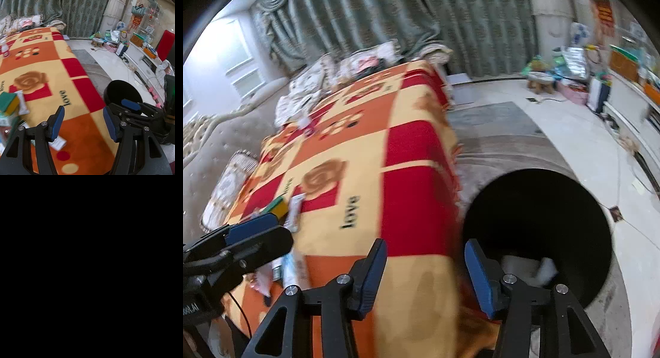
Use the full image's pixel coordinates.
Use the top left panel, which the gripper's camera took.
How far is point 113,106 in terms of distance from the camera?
17.8 centimetres

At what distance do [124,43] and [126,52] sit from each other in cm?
24.7

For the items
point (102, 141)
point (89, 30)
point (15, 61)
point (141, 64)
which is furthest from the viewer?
point (89, 30)

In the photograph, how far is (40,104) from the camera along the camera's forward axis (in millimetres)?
209

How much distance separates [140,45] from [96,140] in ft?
5.73

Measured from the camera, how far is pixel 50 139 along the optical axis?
6.1cm

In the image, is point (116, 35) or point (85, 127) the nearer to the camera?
point (85, 127)

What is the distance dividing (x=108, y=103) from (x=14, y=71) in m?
0.41

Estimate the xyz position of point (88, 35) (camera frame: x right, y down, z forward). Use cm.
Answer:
(5.7, -151.1, 209.9)

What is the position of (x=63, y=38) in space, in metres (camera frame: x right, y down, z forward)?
(-0.188, -0.393, 0.555)

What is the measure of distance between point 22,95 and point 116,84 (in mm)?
390

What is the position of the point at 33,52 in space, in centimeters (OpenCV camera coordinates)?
(-29.3, -19.2, 35.0)

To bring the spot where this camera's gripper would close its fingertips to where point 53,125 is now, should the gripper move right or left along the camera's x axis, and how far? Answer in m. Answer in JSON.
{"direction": "left", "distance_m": 0.028}

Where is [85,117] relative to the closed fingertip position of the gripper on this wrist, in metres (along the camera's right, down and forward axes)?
(0.000, 0.047, 0.091)

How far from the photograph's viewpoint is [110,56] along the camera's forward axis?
5.255 ft

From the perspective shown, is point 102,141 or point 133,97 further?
point 133,97

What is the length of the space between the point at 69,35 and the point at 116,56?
1296mm

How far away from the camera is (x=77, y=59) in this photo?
388 mm

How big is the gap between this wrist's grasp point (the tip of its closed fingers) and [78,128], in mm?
99

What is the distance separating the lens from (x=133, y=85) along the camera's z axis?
1.20 meters

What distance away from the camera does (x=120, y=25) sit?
1529 mm

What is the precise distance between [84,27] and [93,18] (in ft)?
1.23

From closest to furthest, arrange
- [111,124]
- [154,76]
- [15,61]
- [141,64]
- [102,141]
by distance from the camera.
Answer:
[111,124] → [102,141] → [15,61] → [154,76] → [141,64]

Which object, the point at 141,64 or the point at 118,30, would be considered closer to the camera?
the point at 141,64

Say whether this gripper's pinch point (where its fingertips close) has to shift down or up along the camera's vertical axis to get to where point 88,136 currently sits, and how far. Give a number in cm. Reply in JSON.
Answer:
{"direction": "down", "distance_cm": 9.1}

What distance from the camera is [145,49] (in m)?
1.12

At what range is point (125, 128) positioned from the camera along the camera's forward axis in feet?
0.22
